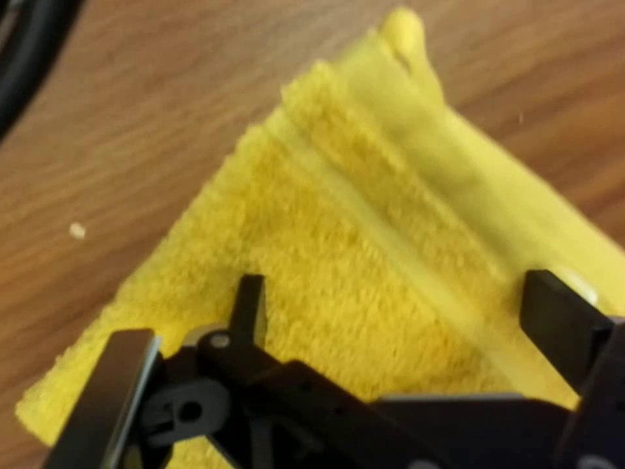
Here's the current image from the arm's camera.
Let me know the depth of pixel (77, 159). It's roughly 17.4 cm from the lens.
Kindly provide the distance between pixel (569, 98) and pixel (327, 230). Best guess: 11.7 cm.
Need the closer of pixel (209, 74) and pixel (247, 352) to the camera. Should be pixel (247, 352).
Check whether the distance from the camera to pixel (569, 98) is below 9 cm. Nope
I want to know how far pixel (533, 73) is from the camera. Pixel (533, 73) sits about 19.1 cm away.
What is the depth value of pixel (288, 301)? About 16.4 cm from the camera.
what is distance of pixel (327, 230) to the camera Somewhere near 16.4 cm.
